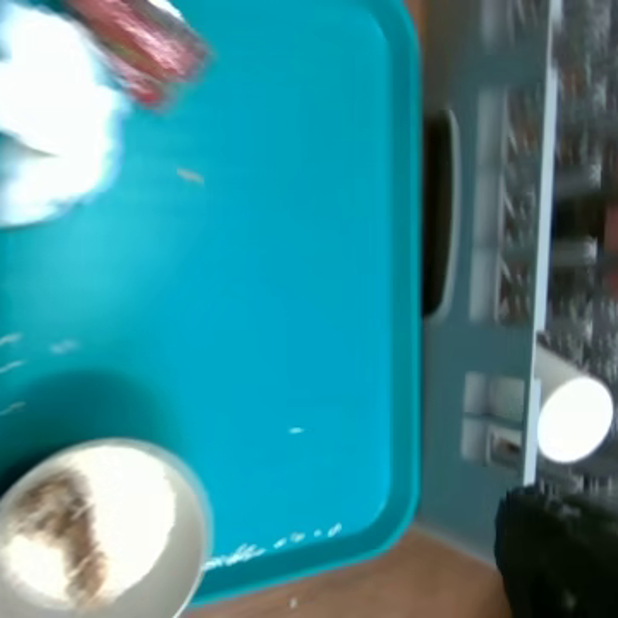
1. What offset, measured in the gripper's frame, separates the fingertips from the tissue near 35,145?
10.2 cm left, 2.3 cm up and 22.5 cm forward
